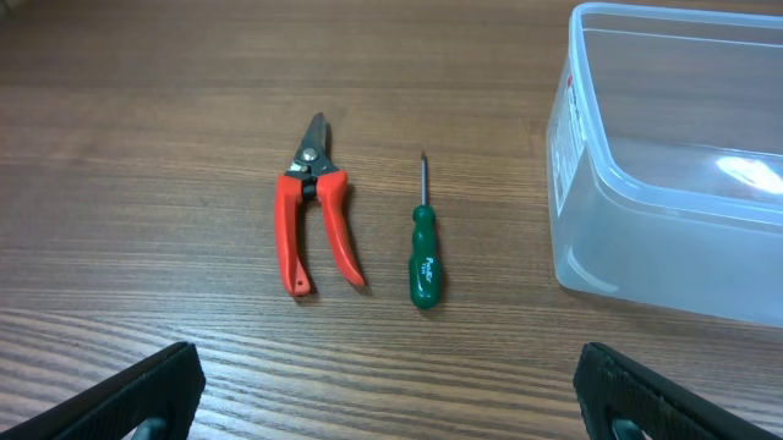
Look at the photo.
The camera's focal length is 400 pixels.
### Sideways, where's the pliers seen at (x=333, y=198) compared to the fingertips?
Left by 3.9 centimeters.

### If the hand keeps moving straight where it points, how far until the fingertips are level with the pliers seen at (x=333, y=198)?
17.7 centimeters.

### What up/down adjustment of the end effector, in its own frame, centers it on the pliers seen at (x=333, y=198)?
Down by 3.2 centimeters.

